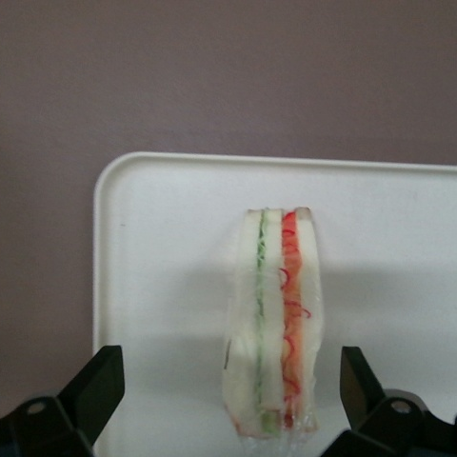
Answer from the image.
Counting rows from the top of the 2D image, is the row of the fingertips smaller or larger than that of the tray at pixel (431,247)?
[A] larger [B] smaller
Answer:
A
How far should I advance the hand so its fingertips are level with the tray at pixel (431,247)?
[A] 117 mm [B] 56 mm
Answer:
A
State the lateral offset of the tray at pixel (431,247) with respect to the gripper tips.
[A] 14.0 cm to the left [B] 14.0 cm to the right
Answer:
B
